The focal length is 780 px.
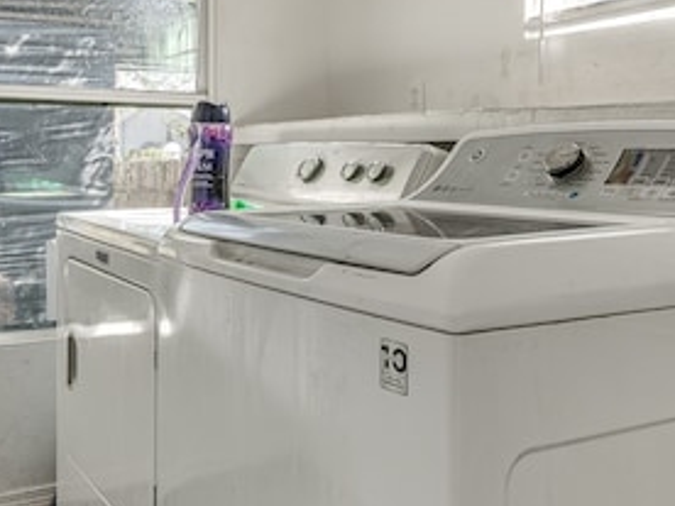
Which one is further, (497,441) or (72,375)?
(72,375)

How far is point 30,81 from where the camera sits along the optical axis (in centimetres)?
233

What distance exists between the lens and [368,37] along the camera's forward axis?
2.76m

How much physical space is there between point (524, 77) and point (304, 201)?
28.0 inches

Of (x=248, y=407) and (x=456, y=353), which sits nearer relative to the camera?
(x=456, y=353)

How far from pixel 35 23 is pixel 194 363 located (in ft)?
5.31

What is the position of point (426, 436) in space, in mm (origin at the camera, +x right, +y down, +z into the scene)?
(80, 178, 810)

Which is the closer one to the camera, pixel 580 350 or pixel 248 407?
pixel 580 350

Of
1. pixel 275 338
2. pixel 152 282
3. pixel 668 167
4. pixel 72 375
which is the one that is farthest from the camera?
pixel 72 375

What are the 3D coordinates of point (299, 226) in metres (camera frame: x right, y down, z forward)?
(-0.06, -0.04, 1.10)

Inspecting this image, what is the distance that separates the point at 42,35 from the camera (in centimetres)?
235

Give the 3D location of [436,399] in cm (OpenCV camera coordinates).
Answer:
(9, 14, 80)

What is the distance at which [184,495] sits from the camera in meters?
1.29

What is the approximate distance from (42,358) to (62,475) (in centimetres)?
52

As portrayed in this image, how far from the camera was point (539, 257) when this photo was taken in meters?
0.86

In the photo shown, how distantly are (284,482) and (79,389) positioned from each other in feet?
3.22

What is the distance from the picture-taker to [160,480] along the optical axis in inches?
55.4

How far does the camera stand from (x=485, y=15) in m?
2.37

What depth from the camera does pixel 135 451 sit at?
153 cm

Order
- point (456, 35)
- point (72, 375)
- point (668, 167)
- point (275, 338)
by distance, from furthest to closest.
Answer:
point (456, 35) > point (72, 375) > point (668, 167) > point (275, 338)

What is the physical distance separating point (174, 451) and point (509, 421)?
27.4 inches

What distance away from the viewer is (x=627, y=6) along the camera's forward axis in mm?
2012

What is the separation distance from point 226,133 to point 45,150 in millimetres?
1053
